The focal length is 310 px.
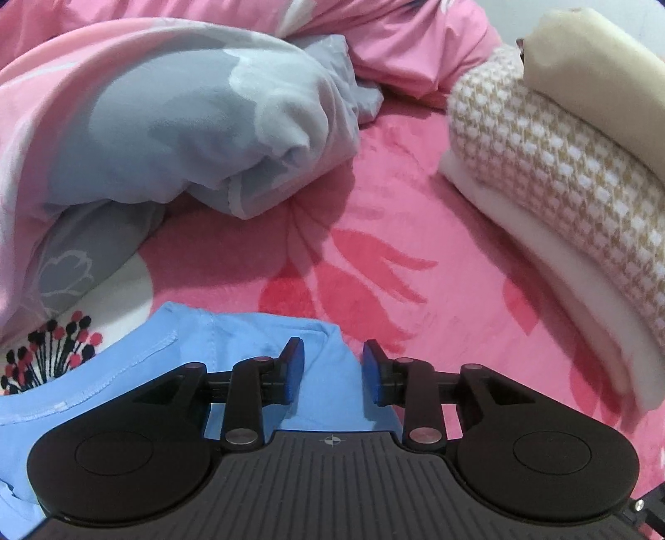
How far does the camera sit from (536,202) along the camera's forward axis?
18.1 cm

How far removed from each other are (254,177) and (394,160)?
17.9cm

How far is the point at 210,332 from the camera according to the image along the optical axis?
0.160m

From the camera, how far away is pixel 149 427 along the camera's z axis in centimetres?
6.0

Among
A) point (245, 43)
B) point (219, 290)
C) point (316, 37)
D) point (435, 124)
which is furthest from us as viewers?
point (435, 124)

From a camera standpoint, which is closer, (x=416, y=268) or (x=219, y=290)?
(x=219, y=290)

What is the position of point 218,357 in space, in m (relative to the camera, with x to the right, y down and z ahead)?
(-0.063, 0.046, 0.157)

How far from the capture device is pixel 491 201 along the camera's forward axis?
0.777 feet

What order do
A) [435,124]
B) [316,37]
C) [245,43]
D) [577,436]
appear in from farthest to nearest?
[435,124] > [316,37] > [245,43] > [577,436]

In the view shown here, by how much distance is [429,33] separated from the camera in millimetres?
303

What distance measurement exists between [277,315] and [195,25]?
16.4cm

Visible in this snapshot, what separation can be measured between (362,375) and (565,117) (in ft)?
0.671

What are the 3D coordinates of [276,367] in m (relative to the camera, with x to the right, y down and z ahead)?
(-0.021, 0.034, 0.108)

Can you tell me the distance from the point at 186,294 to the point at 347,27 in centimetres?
32.0

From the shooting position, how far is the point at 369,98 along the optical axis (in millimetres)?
324

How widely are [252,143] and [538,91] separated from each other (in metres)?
0.189

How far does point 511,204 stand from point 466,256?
0.057 metres

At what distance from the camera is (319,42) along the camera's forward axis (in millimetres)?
251

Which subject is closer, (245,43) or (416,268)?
(245,43)

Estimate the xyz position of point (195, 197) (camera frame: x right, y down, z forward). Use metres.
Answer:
(-0.099, -0.054, 0.204)

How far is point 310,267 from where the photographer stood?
21.2cm

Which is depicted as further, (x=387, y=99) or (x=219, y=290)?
(x=387, y=99)

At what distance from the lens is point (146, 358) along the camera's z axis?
5.99 inches
